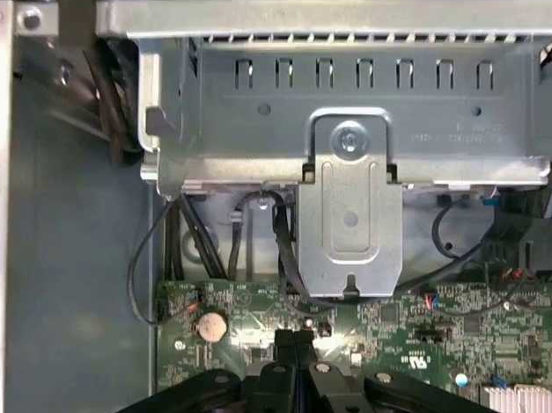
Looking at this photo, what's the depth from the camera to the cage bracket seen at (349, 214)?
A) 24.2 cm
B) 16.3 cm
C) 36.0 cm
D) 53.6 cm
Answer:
B) 16.3 cm
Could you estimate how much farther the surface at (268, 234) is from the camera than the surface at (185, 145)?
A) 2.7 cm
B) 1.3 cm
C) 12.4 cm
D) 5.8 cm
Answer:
C) 12.4 cm
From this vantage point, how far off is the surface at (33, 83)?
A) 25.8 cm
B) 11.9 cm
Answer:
B) 11.9 cm
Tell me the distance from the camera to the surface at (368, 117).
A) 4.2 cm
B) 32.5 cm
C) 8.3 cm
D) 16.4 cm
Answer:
D) 16.4 cm
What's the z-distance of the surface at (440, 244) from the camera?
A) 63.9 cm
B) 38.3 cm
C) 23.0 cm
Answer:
C) 23.0 cm
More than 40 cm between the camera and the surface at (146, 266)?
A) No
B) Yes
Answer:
A) No
